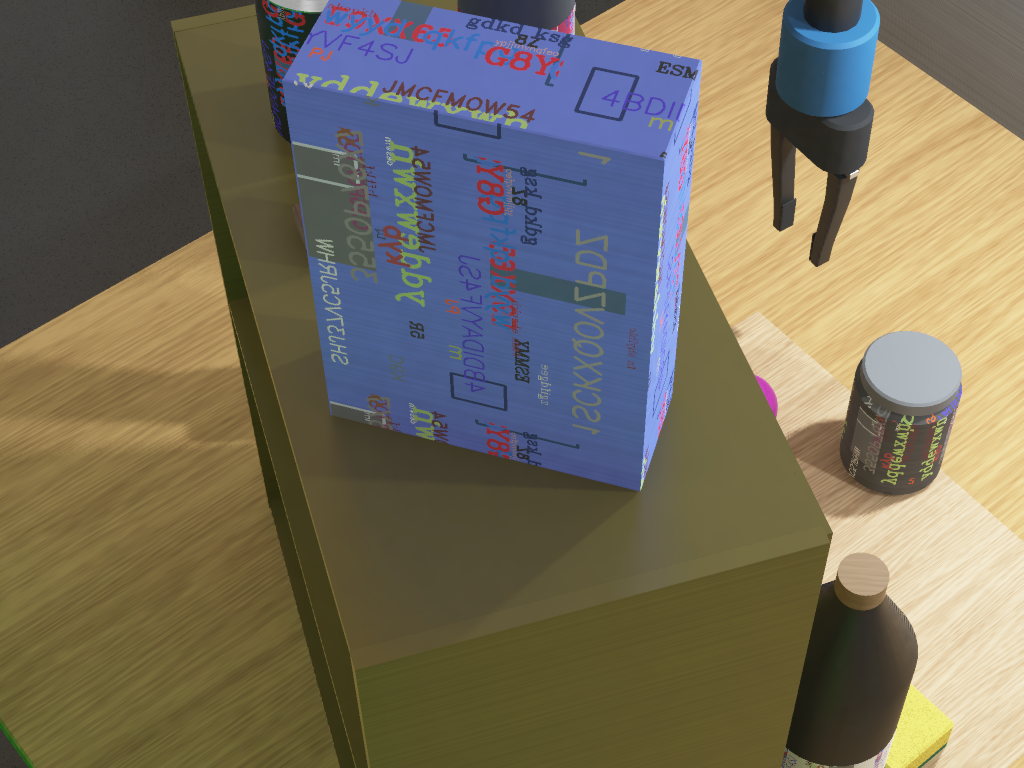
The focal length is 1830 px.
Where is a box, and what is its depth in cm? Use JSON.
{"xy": [495, 230], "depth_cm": 76.5}
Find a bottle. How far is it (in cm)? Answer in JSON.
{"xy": [852, 672], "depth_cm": 108.8}
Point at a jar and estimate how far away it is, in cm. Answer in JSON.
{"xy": [901, 412], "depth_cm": 139.4}
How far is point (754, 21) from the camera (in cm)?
184.6
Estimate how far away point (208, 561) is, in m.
1.446
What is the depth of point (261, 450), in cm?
141.7
